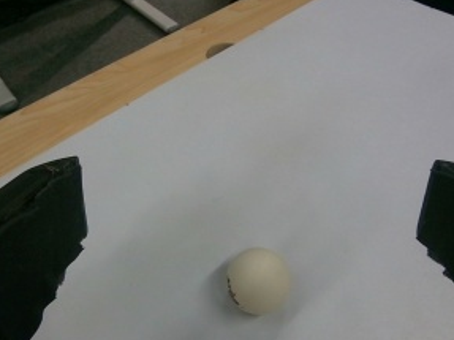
Teleop here, how wide is the ball seen at (258, 280) so I can set the jaws, in cm? Just the number.
Answer: 3.9
Tell me the distance from the camera to the ball seen at (258, 280). Give it in cm. Just the number.
Answer: 19.9
